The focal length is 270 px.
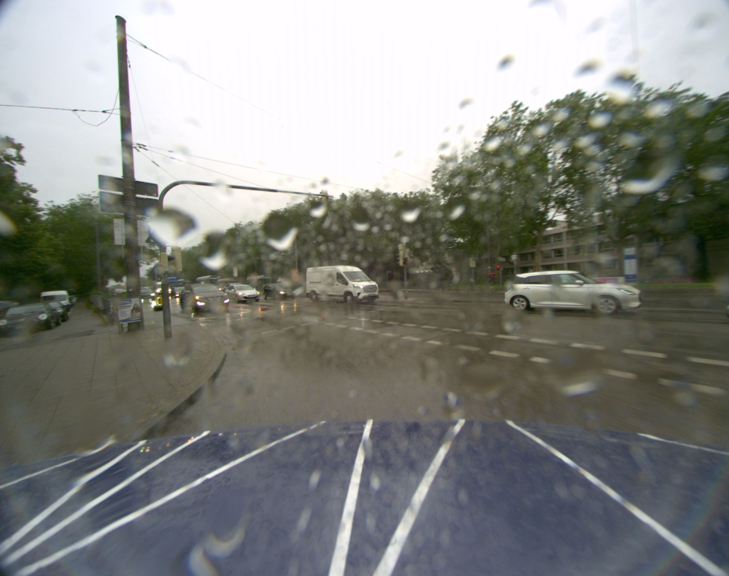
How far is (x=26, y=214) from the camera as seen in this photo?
866 inches

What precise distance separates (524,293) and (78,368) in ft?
42.6

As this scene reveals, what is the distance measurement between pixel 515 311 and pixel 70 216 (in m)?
67.8

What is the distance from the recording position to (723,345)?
164 inches

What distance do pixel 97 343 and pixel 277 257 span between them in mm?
62969

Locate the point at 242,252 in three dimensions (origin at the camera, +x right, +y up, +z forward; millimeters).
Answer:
(-33497, 9830, 76071)

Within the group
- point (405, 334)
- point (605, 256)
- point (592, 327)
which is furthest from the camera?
point (605, 256)

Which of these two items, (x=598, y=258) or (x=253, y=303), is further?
(x=598, y=258)

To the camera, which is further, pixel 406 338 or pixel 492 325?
pixel 492 325

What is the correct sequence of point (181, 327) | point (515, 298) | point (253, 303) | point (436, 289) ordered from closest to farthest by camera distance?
point (515, 298) → point (181, 327) → point (253, 303) → point (436, 289)

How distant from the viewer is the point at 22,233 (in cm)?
2253

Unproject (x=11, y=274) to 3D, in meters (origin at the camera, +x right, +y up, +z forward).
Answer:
(-28.68, 1.10, 22.90)

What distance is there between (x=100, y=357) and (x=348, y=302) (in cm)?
1085

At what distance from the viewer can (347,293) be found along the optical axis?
16482 millimetres

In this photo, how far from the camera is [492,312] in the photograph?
427 inches

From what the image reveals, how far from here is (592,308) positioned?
8559 millimetres

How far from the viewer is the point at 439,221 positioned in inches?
2567

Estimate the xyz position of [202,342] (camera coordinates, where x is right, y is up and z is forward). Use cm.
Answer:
(-512, -173, 882)

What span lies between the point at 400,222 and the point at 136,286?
2251 inches

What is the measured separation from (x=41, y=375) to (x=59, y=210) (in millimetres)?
65284

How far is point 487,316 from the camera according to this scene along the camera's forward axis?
33.9 feet

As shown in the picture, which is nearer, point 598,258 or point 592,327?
point 592,327

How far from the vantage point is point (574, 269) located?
51.3m
